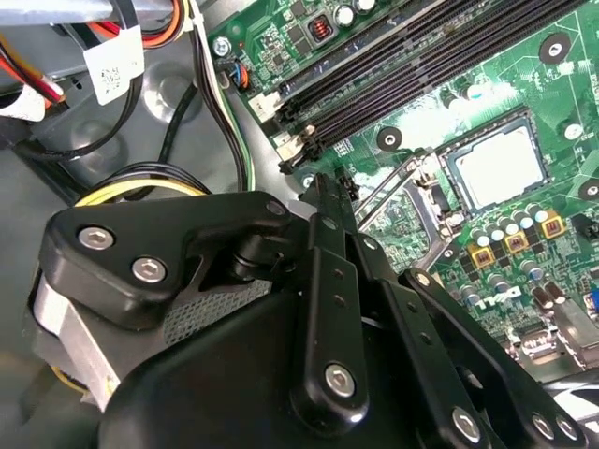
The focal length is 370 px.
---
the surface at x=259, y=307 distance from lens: 0.080 metres
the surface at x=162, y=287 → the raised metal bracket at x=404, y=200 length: 0.148 metres
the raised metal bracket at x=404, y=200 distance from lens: 0.191 metres
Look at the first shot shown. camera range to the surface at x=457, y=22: 0.149 metres
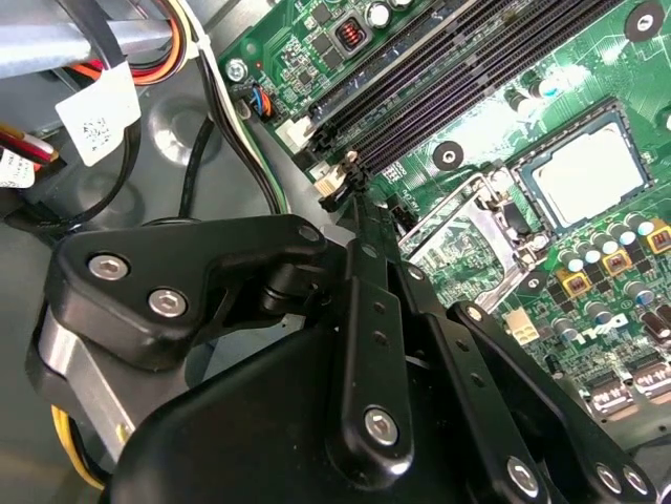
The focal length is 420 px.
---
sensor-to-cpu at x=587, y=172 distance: 0.157 metres
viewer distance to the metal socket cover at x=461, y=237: 0.181 metres
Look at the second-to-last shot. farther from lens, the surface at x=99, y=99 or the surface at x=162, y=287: the surface at x=99, y=99
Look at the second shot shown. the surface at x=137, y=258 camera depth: 0.079 metres
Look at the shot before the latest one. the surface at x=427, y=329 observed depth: 0.091 metres
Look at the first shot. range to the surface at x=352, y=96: 0.162 metres
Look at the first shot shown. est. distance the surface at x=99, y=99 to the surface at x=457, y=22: 0.137 metres
